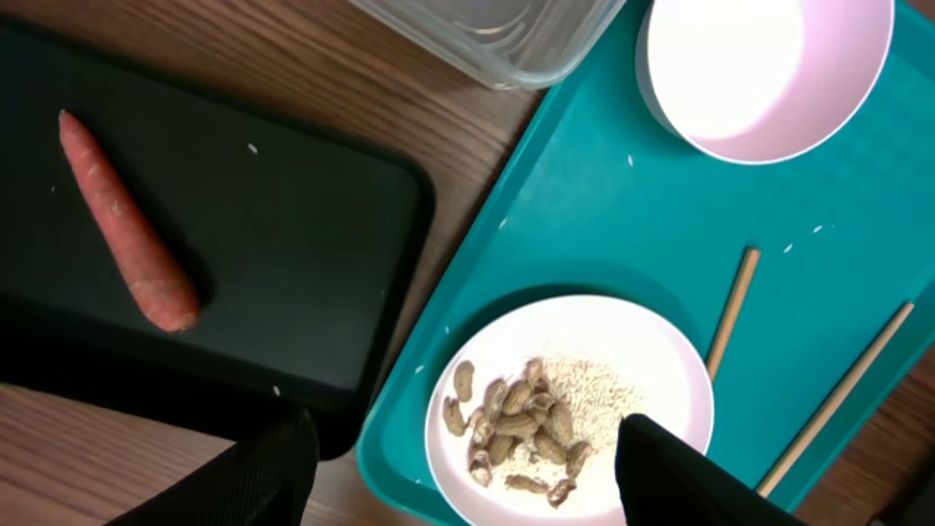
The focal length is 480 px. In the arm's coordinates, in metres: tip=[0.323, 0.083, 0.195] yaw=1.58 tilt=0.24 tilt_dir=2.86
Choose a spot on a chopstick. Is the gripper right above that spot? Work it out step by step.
Chopstick: at (871, 352)
Where the gripper would land: (444, 244)
Gap right in the image ≈ 0.290 m
Gap up in the image ≈ -0.074 m
Image right, in the arm's axes = (cos(yaw), sin(yaw)) = (cos(1.58), sin(1.58)) = (-0.009, 1.000)
Image up, in the arm's axes = (-sin(yaw), cos(yaw)) = (-1.000, -0.009)
Move = gap right × image right + gap up × image up = 0.290 × (-0.009, 1.000) + (-0.074) × (-1.000, -0.009) = (0.071, 0.291) m
Target = tip + move = (0.323, 0.083) + (0.071, 0.291) = (0.394, 0.374) m
Distance to move = √(0.071² + 0.291²) = 0.300 m
Lined up (within 0.02 m)? 0.300 ≥ 0.02, so no
